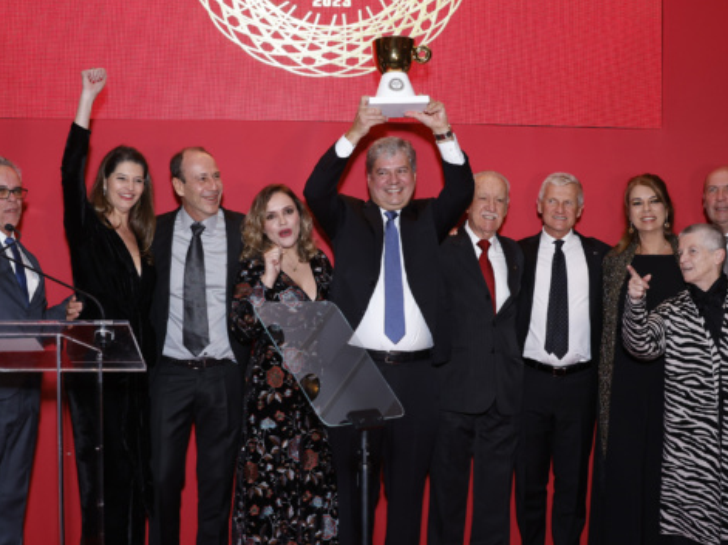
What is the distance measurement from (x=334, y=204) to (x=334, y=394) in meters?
1.91

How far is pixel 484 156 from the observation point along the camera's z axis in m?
5.04

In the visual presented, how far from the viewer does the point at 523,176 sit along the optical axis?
5.06 meters

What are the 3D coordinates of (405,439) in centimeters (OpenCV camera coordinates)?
(17, 70, 413)

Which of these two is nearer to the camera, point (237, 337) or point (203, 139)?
point (237, 337)

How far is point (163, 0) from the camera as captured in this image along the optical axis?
16.2 ft

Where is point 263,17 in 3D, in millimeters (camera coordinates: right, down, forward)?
(-498, -1258, 4977)

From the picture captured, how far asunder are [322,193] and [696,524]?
6.73ft

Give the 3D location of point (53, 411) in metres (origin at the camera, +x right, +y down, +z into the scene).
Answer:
(-1.34, 0.60, 4.27)

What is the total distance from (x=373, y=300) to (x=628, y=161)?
1.75 metres

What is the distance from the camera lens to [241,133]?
4938mm

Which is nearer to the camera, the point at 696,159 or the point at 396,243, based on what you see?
the point at 396,243

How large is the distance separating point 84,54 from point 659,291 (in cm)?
292

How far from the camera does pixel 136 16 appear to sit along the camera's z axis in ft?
16.1

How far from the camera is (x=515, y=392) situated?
14.5ft

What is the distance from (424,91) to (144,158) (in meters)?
1.43

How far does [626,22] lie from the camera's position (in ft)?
16.9

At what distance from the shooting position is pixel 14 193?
13.7ft

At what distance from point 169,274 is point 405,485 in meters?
1.37

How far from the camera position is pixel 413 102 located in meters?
4.14
